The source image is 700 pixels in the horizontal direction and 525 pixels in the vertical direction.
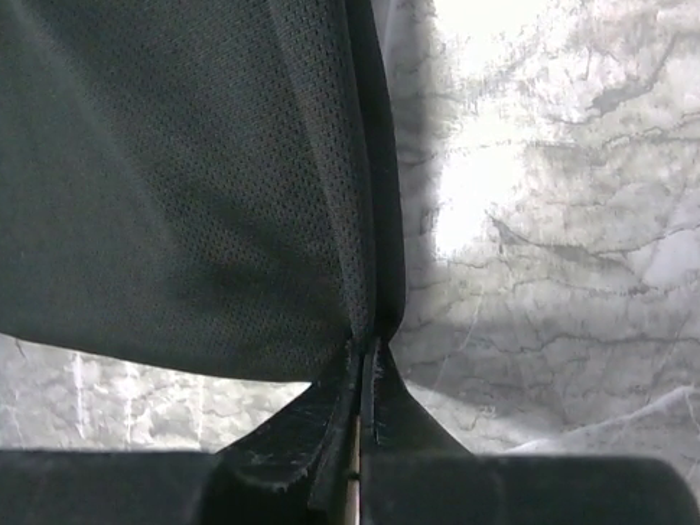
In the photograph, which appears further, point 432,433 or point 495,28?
point 495,28

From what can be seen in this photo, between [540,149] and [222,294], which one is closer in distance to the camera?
[540,149]

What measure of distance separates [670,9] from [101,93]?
128mm

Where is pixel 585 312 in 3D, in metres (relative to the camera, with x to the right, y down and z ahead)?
(0.050, 0.011, 0.117)

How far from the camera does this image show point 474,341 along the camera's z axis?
0.439ft

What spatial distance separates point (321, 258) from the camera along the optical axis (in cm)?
13.7

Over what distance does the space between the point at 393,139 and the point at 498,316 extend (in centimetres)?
4.6

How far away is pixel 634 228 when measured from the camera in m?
0.106

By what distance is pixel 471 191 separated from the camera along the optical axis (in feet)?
0.395

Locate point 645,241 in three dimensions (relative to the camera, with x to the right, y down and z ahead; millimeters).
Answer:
(57, -4, 105)

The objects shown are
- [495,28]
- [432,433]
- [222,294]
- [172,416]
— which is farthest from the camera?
[172,416]

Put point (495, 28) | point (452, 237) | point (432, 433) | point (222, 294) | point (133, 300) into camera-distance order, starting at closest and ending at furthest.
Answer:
point (432, 433)
point (495, 28)
point (452, 237)
point (222, 294)
point (133, 300)

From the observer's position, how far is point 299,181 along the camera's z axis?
0.130m

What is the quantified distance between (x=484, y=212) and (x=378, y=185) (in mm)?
24

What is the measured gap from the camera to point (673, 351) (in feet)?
0.361

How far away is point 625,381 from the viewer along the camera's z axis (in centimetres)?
11.8

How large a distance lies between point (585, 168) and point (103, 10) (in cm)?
11.5

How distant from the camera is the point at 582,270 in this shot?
11.4 centimetres

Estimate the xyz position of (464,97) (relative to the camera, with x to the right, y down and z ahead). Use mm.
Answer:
(23, -33, 114)

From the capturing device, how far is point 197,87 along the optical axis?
0.134 m

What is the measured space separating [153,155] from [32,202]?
65mm

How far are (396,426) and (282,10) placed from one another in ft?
0.269

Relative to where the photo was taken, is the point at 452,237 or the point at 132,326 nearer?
the point at 452,237
